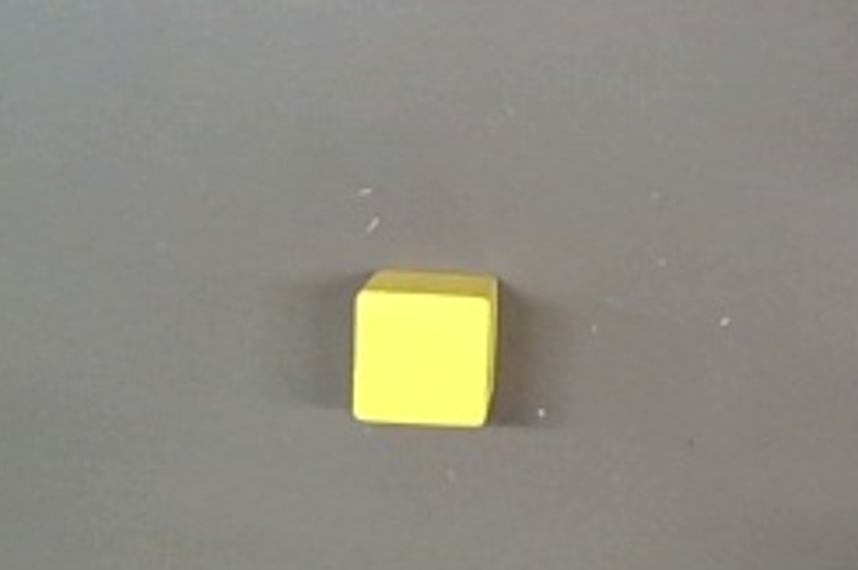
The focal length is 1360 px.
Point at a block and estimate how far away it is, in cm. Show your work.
Position in the image: (425, 354)
Edge pixels: (351, 346), (498, 353)
Apparent size = √((498 - 351)² + (353 - 346)²) = 147 px
Physical size ≈ 5.3 cm
Depth = focal length × physical size / apparent size = 1360 × 5.3 / 147 = 49.0 cm
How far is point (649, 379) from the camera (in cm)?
54.9
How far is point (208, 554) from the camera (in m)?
0.556
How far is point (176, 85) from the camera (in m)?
0.536
